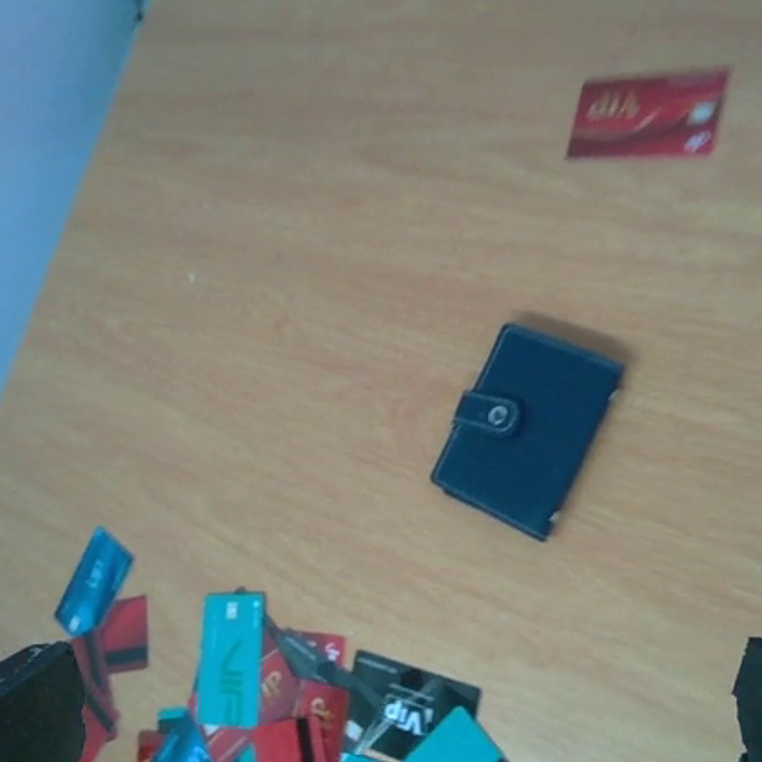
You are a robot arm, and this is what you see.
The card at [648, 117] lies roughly 41 cm from the fingertips.
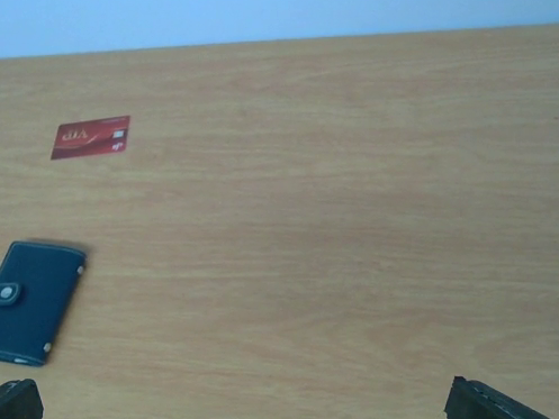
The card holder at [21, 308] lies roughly 33 cm from the fingertips.
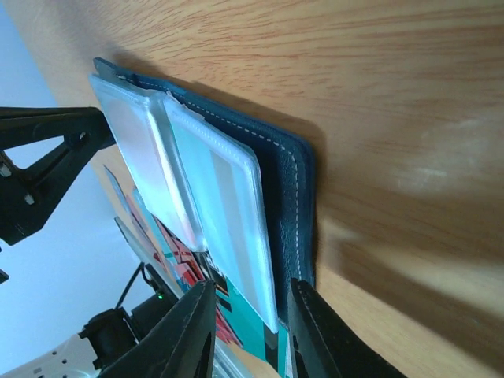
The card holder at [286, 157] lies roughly 4 cm from the fingertips.
